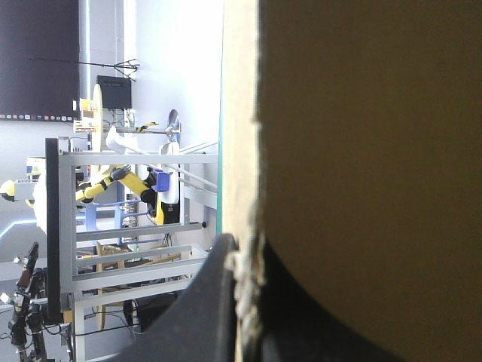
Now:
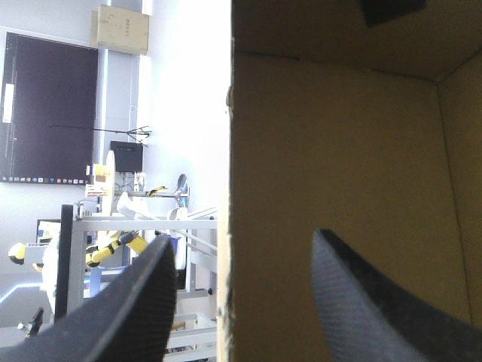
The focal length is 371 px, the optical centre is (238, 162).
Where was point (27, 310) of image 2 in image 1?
[25, 244]
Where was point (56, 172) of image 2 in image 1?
[41, 107]
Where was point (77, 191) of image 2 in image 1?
[65, 128]
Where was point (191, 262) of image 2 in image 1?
[184, 197]
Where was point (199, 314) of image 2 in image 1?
[194, 246]
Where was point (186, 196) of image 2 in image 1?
[178, 132]
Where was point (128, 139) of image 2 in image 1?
[115, 74]
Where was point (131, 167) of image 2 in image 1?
[120, 102]
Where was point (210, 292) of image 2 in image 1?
[204, 225]
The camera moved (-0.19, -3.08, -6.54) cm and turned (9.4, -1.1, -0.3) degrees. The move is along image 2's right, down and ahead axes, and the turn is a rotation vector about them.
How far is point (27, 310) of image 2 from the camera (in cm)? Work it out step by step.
Same point in image 1: (25, 244)
Lens distortion: small
Without the rotation = (25, 244) rotated by (-9.4, 1.1, 0.3) degrees = (23, 308)
Parallax in x = 23 - 27 = -4 px, too small to triangulate
Estimated depth ~ 427.7 cm
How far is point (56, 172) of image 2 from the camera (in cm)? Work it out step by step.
Same point in image 1: (41, 107)
Lens distortion: small
Without the rotation = (41, 107) rotated by (-9.4, 1.1, 0.3) degrees = (52, 168)
Parallax in x = 52 - 56 = -4 px, too small to triangulate
Estimated depth ~ 461.1 cm
